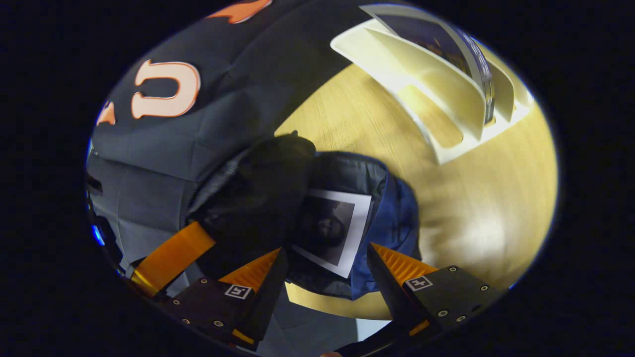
Question: how far away is the spot at 409,262 from the camera in this shot
Answer: ~3.7 inches

Question: For this image, determine the depth of the spot at 186,146.
Answer: ~16.6 inches

Question: which one closer to camera, the spot at 420,254 or the spot at 261,94?
Answer: the spot at 420,254

Question: What's the camera depth reading for the spot at 412,201?
Answer: ~7.8 inches

Question: Estimate how far from the lens the spot at 317,141 is.
Answer: ~17.0 inches

Question: Give me the direct distance from the spot at 261,94 to the spot at 420,254.
Answer: ~23.8 inches

Question: Could you estimate how far the spot at 257,100 is from the camera?
Answer: ~16.5 inches

